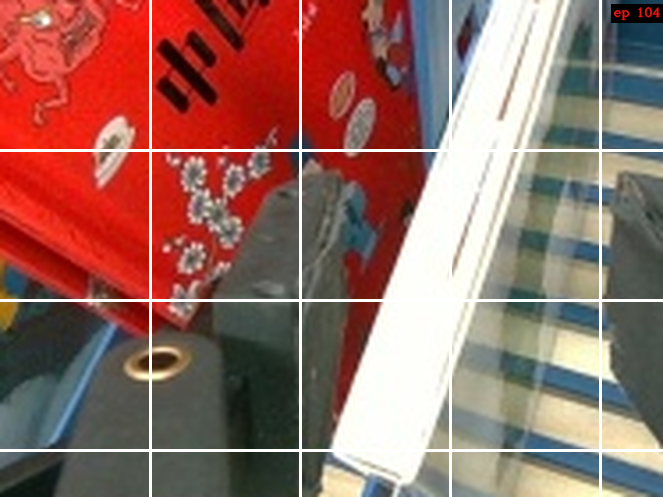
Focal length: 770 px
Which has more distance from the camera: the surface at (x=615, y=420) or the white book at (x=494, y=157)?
the surface at (x=615, y=420)

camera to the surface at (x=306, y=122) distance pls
18.1 cm

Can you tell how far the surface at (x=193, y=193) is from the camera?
15.7 cm

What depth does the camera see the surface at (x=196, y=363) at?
7.1 cm

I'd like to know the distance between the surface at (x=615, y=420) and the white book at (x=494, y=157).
13.6 cm

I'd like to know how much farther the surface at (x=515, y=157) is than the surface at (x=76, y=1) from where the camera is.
2.6 cm

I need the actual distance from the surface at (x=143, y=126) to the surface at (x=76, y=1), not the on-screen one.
2.5 cm

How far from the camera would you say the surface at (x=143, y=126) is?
14.4 cm

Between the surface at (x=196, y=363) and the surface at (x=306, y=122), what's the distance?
11.7 cm

